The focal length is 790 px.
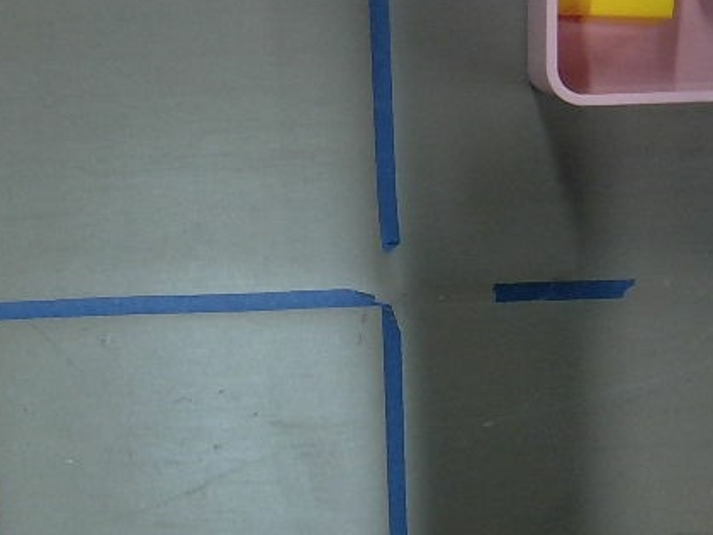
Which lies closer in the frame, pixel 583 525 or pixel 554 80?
pixel 554 80

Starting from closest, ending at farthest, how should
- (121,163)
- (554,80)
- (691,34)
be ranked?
(554,80) → (691,34) → (121,163)

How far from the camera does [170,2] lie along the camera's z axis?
1.347 feet

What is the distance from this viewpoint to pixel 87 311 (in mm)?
444

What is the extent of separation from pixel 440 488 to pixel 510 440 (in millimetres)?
49

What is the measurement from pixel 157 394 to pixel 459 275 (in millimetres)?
184

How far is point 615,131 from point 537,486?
0.203 meters

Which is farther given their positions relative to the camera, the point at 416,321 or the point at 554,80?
the point at 416,321

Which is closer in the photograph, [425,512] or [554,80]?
[554,80]

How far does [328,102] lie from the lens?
0.415 metres

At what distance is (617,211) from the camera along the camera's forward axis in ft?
1.364

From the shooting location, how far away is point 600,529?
0.449m

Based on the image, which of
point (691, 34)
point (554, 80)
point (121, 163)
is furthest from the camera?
point (121, 163)

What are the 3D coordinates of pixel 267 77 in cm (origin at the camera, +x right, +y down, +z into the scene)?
(-4.7, -10.0, 41.5)

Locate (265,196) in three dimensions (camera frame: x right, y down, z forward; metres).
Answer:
(-0.049, -0.039, 0.426)

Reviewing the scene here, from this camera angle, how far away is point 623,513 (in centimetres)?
44.6

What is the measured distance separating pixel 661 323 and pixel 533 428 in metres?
0.091

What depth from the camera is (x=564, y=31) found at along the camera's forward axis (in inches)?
15.62

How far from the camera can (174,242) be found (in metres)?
0.434

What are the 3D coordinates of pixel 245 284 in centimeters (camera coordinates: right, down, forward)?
(-6.1, 0.9, 43.6)

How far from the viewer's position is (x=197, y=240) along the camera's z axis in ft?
1.420

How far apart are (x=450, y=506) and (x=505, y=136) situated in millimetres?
212
